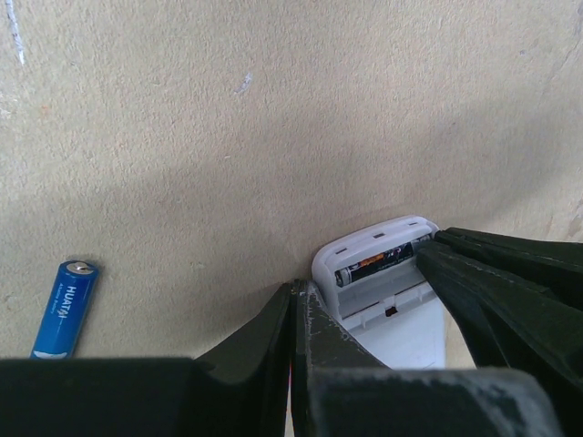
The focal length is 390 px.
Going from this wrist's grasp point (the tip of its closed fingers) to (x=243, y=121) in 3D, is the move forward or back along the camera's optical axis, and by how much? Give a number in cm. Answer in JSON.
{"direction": "back", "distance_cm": 2.4}

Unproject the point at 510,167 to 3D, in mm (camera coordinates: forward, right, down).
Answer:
(173, 101, -23)

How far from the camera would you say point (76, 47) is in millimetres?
104

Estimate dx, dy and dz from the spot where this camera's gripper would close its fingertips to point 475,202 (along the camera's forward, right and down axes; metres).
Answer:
(0.024, 0.081, -0.033)

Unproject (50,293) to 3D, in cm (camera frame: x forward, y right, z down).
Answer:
(12.1, -7.2, 2.2)

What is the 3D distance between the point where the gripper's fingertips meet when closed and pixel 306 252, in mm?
13

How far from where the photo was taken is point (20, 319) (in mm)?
120

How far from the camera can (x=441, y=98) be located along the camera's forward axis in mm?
147

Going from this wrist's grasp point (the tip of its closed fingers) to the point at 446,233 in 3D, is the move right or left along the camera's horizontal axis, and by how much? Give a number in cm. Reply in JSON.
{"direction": "right", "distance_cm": 5.6}

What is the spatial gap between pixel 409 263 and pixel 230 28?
4.01 inches

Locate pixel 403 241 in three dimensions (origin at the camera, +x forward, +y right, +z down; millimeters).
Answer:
(145, 42, 9)

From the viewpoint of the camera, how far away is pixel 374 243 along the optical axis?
14.2 centimetres

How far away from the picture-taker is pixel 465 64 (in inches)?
5.76

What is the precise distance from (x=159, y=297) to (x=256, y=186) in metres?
0.049

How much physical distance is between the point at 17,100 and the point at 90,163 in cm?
2.2

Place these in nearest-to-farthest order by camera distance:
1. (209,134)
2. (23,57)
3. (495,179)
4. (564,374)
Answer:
(564,374) → (23,57) → (209,134) → (495,179)

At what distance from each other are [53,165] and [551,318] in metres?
0.133

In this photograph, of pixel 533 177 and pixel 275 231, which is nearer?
pixel 275 231

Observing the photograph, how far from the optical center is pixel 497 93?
156mm

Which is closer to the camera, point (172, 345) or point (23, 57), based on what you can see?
point (23, 57)

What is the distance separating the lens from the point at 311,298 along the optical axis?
0.125 m

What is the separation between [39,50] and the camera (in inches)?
3.99

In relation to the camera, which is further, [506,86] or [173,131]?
[506,86]

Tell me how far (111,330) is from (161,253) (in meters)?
0.031

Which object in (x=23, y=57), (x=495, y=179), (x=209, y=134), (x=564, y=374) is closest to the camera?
(x=564, y=374)

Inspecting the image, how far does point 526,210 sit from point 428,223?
7.2 centimetres

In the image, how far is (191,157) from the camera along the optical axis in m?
0.122
